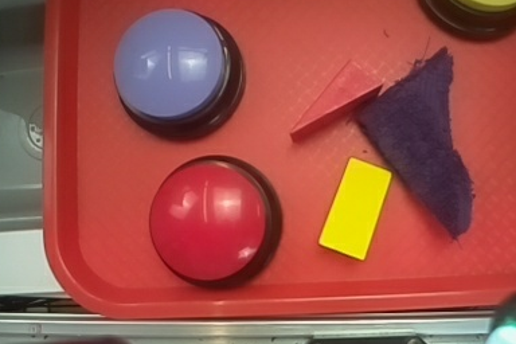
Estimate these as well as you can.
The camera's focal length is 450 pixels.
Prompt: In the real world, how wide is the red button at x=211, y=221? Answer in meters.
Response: 0.074 meters.

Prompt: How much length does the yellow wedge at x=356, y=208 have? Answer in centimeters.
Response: 6.3 centimeters.

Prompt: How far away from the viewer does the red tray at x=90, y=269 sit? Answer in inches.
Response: 11.4 inches.

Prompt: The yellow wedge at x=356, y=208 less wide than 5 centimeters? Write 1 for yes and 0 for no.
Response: 1

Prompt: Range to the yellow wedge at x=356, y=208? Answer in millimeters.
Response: 285 millimeters.

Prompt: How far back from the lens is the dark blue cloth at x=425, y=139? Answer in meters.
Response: 0.285 meters.

